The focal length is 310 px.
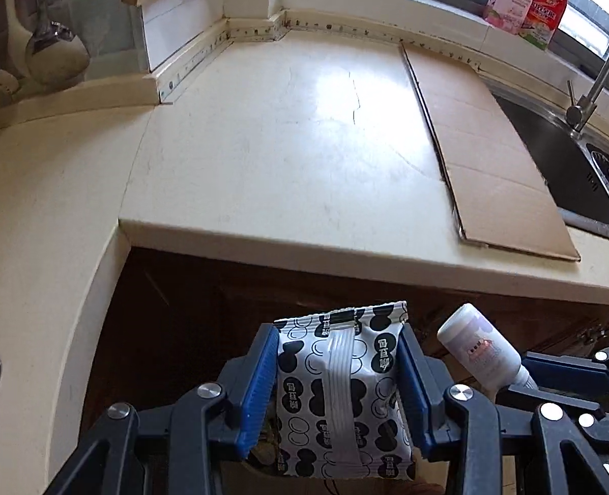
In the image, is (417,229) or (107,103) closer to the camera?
(417,229)

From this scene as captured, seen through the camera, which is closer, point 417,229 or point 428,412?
point 428,412

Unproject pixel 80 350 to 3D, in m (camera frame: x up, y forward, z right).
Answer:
(-0.077, 0.187, -0.175)

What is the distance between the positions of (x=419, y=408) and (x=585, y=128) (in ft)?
2.938

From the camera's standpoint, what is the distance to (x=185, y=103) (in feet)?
1.125

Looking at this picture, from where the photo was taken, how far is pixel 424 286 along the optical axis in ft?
0.883

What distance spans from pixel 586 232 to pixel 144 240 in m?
0.507

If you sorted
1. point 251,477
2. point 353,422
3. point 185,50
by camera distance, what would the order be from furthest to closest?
1. point 251,477
2. point 185,50
3. point 353,422

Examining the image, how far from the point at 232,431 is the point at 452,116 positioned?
0.431 meters

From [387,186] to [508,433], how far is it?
24.9cm

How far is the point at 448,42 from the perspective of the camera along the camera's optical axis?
521mm

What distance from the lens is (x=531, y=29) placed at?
18.36 inches

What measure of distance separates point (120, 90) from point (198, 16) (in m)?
0.181

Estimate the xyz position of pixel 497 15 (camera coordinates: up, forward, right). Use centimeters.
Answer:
(53.9, 46.6, 42.5)

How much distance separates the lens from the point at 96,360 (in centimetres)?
23.3

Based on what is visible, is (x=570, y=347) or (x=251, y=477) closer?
(x=570, y=347)

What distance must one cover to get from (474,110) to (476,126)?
5.2 centimetres

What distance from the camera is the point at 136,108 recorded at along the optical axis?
1.105 feet

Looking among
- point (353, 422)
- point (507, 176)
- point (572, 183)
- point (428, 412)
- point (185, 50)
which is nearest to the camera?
point (428, 412)

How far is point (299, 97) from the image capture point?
0.362 meters

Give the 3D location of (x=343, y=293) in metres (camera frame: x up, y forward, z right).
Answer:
(-0.046, 0.310, 0.039)

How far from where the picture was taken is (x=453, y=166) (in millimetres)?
299

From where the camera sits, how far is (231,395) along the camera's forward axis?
2.96 inches
